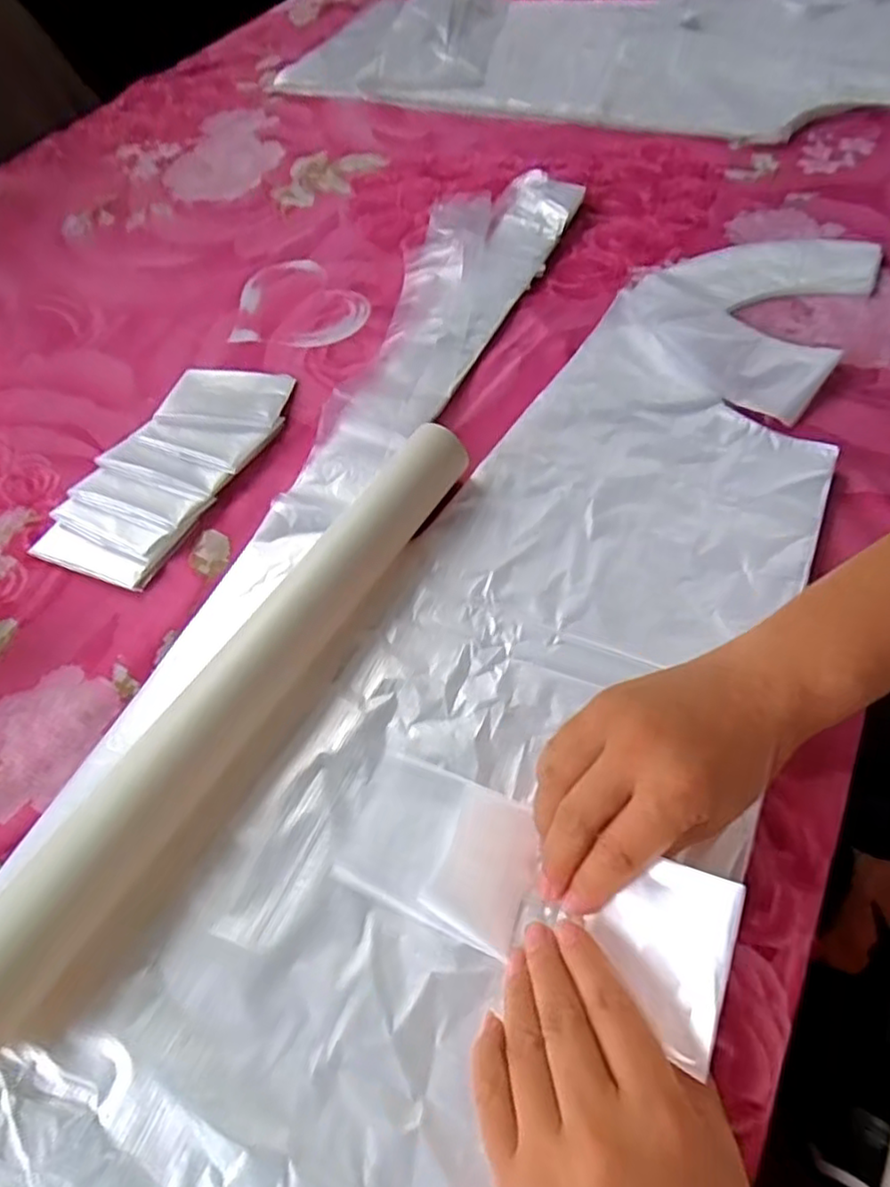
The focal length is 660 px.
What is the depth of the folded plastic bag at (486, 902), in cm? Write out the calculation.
Edges: (356, 816), (726, 985)
Real size ≈ 17.2 cm
Apparent size = √((726 − 356)² + (985 − 816)²) = 407 px
Distance = focal length × real size / apparent size = 660 × 17.2 / 407 = 27.9 cm
